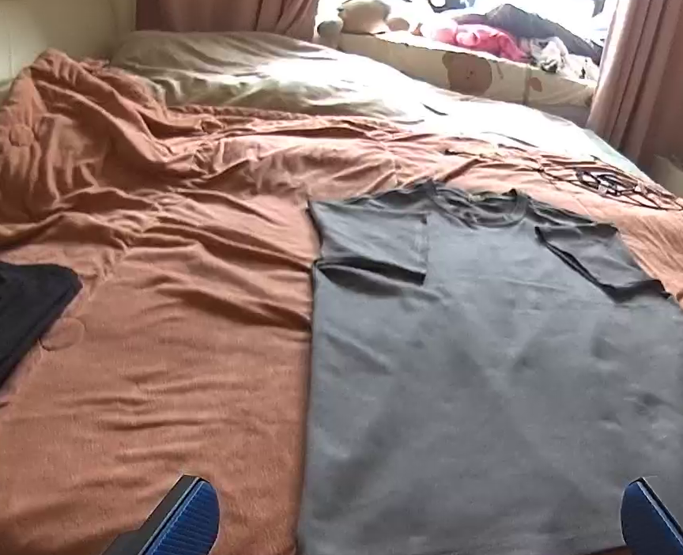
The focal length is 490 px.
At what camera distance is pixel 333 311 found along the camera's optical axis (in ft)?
1.71

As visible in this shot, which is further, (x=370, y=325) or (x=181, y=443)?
(x=370, y=325)

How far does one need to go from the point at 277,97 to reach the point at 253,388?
0.91 meters

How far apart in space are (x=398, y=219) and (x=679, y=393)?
478mm

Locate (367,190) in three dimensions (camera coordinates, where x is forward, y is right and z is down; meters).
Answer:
(0.845, 0.043, -0.153)

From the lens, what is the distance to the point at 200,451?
0.35 meters

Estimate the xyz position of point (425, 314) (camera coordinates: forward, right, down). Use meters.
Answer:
(0.533, 0.093, 0.041)

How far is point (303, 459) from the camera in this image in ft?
1.17

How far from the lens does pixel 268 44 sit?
4.810ft

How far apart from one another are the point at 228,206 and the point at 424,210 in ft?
1.04

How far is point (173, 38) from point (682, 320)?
4.981 ft

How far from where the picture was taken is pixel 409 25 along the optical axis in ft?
5.47

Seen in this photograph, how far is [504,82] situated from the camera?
1.76 metres

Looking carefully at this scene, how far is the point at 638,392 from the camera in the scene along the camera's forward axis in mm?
440

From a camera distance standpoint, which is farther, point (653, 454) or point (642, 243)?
point (642, 243)

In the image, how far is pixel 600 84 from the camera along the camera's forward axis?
1660 millimetres

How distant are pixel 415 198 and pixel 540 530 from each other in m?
0.60

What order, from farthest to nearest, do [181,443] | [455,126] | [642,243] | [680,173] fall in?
[680,173] → [455,126] → [642,243] → [181,443]

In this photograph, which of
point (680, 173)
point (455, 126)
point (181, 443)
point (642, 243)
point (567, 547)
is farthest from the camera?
point (680, 173)

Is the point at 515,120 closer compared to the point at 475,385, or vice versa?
the point at 475,385

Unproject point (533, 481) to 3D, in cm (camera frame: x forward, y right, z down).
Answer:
(34.5, 15.2, 16.3)

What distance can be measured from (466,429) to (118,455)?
29.2 cm

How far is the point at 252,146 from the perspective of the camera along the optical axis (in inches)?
35.78
